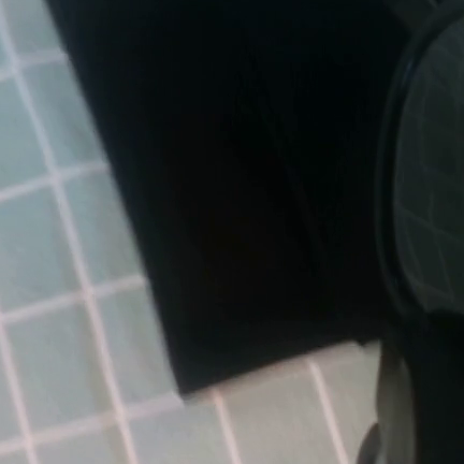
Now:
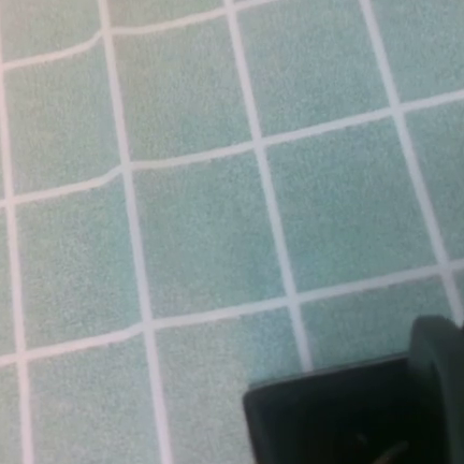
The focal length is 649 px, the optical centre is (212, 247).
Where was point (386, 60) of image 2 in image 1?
out of view
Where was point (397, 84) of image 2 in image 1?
out of view
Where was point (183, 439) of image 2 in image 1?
[27, 57]
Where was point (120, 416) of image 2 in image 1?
out of view
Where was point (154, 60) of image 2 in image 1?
out of view
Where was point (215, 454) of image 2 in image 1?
[47, 63]
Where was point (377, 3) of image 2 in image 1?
out of view
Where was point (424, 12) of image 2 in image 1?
out of view
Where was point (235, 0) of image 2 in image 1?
out of view
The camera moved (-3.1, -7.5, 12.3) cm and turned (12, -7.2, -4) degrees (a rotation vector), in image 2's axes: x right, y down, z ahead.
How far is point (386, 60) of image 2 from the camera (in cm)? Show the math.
Match in image 1: out of view, so can't triangulate
Depth by eye ≈ 20.1 cm
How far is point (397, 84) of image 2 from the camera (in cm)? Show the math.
Match in image 1: out of view, so can't triangulate
Depth by eye ≈ 19.7 cm
